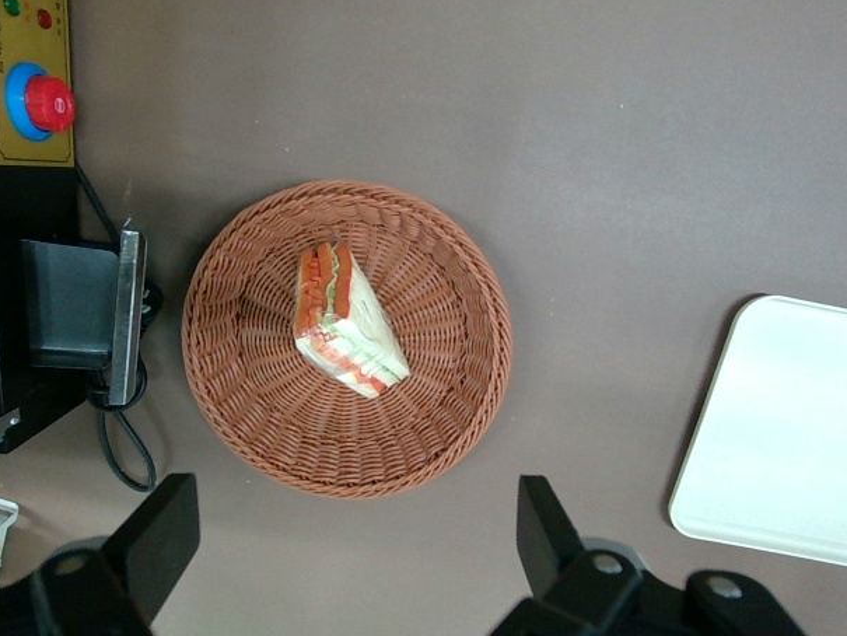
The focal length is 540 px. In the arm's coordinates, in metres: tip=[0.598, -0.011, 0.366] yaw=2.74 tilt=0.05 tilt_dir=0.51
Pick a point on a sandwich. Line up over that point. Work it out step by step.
Sandwich: at (347, 325)
Where the gripper would land: (399, 285)
Gap right in the image ≈ -0.033 m
Gap up in the image ≈ -0.009 m
Image right, in the arm's axes = (cos(yaw), sin(yaw)) = (cos(2.74), sin(2.74)) = (-0.920, 0.391)
Image up, in the arm's axes = (-sin(yaw), cos(yaw)) = (-0.391, -0.920)
Move = gap right × image right + gap up × image up = -0.033 × (-0.920, 0.391) + (-0.009) × (-0.391, -0.920) = (0.034, -0.005) m
New position = tip + move = (0.598, -0.011) + (0.034, -0.005) = (0.632, -0.016) m
Length of the move = √(0.034² + (-0.005)²) = 0.034 m
Lined up to begin with (within 0.02 m)? 0.034 ≥ 0.02, so no
